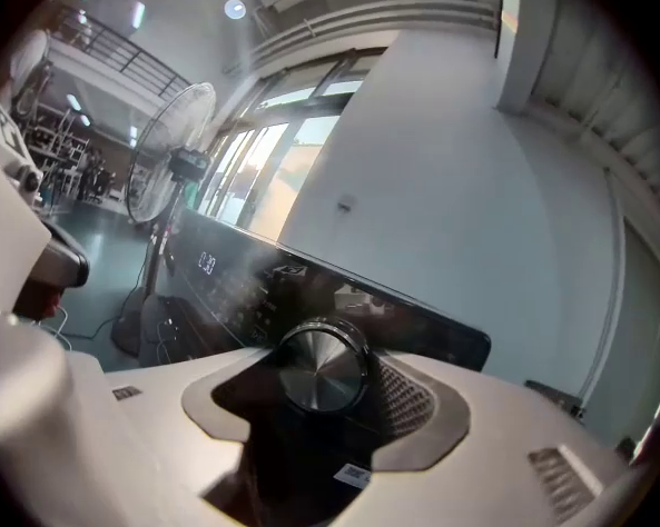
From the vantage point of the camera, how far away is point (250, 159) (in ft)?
6.855

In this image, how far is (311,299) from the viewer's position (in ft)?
0.366

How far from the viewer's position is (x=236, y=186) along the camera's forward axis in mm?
2089

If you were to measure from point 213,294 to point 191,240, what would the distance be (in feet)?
0.280

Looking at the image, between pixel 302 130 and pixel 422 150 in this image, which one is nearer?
pixel 422 150

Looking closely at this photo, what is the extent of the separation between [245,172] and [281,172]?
2.306 feet

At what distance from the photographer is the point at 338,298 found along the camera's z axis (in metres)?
0.108

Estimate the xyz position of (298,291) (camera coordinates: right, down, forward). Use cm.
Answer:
(-2.2, 2.0, 11.5)

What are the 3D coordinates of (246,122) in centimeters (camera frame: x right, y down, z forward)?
(-151.4, -260.4, 238.7)

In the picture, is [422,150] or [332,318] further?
[422,150]

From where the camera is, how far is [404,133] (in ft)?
3.016

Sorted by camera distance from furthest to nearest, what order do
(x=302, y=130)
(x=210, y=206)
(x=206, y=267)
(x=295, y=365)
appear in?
(x=210, y=206) > (x=302, y=130) > (x=206, y=267) > (x=295, y=365)

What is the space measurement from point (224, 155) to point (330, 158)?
2688 mm

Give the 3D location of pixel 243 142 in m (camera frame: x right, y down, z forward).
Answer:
(-1.426, -2.017, 2.272)

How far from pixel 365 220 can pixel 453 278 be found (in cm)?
56.0

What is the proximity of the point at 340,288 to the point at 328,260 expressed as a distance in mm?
886

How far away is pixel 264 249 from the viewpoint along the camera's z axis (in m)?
0.130

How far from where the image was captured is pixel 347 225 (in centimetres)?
98.2

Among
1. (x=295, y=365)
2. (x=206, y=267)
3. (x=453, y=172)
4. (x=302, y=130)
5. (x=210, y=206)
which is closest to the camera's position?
(x=295, y=365)

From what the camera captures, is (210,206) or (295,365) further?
(210,206)

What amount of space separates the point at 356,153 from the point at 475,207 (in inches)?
31.72

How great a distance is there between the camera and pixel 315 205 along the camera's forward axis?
1.091 metres

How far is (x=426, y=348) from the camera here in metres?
0.089
